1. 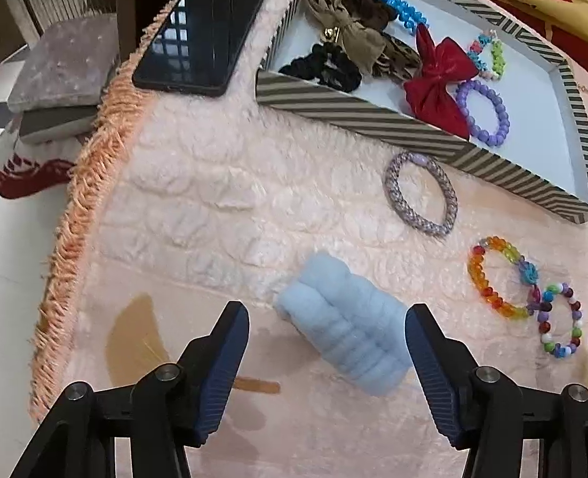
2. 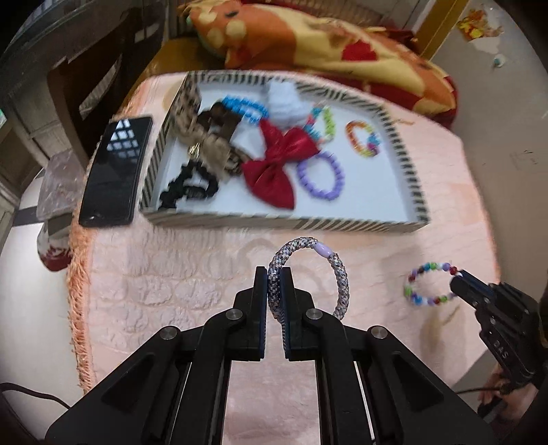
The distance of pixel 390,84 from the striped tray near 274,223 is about 38 cm.
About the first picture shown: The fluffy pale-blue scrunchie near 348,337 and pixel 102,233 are 15 cm apart.
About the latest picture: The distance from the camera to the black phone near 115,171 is 19 cm.
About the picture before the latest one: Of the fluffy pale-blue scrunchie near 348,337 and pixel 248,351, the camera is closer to the fluffy pale-blue scrunchie near 348,337.
